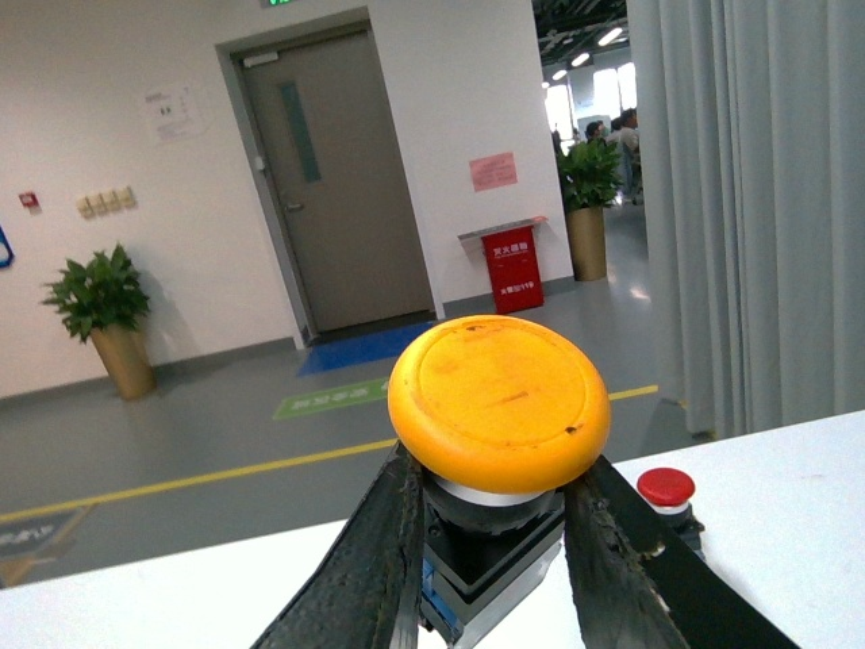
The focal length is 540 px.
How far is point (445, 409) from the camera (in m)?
0.082
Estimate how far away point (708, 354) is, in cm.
158.5
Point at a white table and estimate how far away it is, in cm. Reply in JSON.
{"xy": [756, 502], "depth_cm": 45.2}
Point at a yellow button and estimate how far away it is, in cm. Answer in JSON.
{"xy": [498, 400], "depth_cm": 8.4}
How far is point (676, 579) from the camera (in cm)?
6.4
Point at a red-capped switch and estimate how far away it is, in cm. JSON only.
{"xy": [668, 494], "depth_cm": 37.0}
